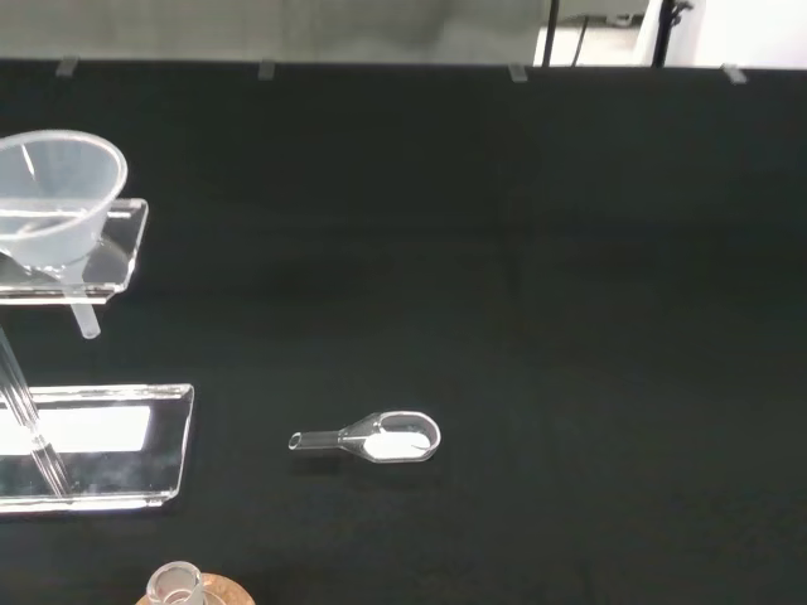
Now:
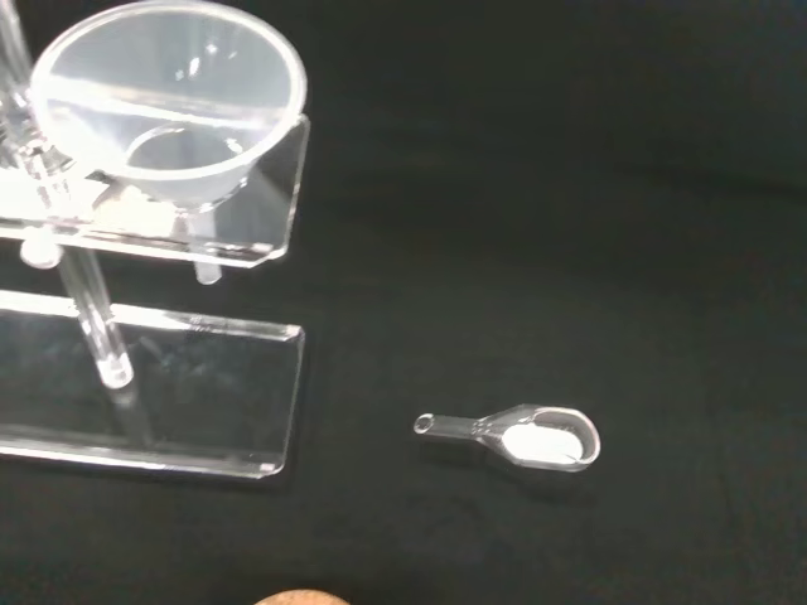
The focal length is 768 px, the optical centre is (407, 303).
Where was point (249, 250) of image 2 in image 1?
[101, 288]
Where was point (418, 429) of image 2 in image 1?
[290, 446]
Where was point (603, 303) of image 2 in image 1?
[444, 333]
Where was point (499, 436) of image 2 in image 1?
[359, 442]
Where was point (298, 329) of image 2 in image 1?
[189, 386]
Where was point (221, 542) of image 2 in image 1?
[129, 556]
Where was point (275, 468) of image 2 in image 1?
[171, 493]
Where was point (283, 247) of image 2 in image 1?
[123, 283]
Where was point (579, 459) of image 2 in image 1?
[426, 451]
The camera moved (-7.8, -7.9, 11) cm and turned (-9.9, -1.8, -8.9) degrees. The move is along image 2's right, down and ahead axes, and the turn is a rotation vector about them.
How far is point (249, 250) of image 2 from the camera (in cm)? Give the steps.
In image 1: (101, 288)
Lens distortion: small
With the camera's turn undone = (101, 288) rotated by (9.9, 1.8, 8.9) degrees = (138, 109)
Shift in y = 109 − 250 = -141 px
Pixels from centre = 109 − 303 = -194 px
Depth = (focal length × move down − pixels from centre × move ahead) ÷ shift = (768 × (-7.9) − (-194) × 11) ÷ (-141) = (-6067.2 − (-2134)) ÷ (-141) = -3933.2 ÷ (-141) = 27.9 cm
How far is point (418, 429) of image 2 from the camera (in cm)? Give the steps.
In image 1: (290, 446)
Lens distortion: small
With the camera's turn undone = (290, 446) rotated by (9.9, 1.8, 8.9) degrees = (306, 294)
Shift in y = 294 − 429 = -135 px
Pixels from centre = 294 − 303 = -9 px
Depth = (focal length × move down − pixels from centre × move ahead) ÷ shift = (768 × (-7.9) − (-9) × 11) ÷ (-135) = (-6067.2 − (-99)) ÷ (-135) = -5968.2 ÷ (-135) = 44.2 cm
